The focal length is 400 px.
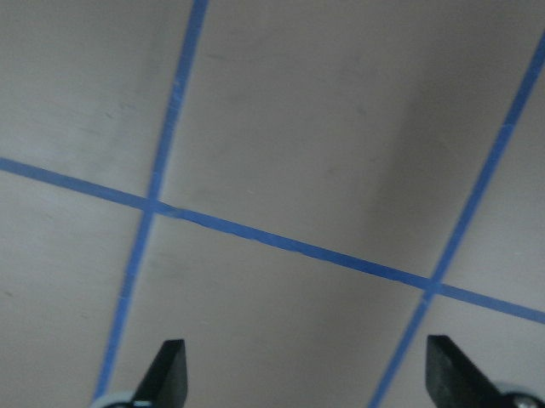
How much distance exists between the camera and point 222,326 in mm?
336

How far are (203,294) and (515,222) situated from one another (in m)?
0.26

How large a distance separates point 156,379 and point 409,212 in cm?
24.1

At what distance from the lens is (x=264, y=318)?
33.4 centimetres

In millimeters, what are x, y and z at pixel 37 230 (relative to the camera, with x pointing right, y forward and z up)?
(-188, 314, -21)

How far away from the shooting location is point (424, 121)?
0.29 meters

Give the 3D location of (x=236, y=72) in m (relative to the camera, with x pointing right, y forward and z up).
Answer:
(-0.027, 0.280, 0.093)

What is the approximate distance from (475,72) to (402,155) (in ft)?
0.25

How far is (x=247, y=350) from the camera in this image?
34.3 centimetres

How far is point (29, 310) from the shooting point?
0.33 meters

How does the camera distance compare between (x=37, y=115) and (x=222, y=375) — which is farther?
(x=222, y=375)

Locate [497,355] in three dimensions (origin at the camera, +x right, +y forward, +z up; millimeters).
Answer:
(195, 343, -132)

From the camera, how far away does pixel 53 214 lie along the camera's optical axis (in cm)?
31.0

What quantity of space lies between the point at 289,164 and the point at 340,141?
41 millimetres

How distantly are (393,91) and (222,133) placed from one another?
0.416 ft

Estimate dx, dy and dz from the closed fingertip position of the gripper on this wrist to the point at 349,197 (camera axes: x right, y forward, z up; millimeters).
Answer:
(46, 145, 63)

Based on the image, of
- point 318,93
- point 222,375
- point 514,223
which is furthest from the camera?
point 222,375

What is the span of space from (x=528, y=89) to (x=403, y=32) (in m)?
0.10

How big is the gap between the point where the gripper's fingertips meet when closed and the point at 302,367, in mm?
206

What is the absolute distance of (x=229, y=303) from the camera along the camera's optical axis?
1.083 ft

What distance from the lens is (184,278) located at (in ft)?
1.06

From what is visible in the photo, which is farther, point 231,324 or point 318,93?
point 231,324

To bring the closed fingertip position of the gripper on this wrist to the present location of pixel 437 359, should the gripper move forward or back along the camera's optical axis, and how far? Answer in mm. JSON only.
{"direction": "back", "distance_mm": 25}

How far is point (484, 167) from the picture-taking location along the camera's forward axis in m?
0.30

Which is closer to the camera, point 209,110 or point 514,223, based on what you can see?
point 209,110

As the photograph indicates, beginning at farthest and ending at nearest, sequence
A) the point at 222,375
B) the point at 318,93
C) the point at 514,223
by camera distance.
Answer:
1. the point at 222,375
2. the point at 514,223
3. the point at 318,93

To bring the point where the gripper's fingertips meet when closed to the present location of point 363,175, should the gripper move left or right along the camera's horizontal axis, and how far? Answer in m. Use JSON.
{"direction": "right", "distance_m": 0.056}
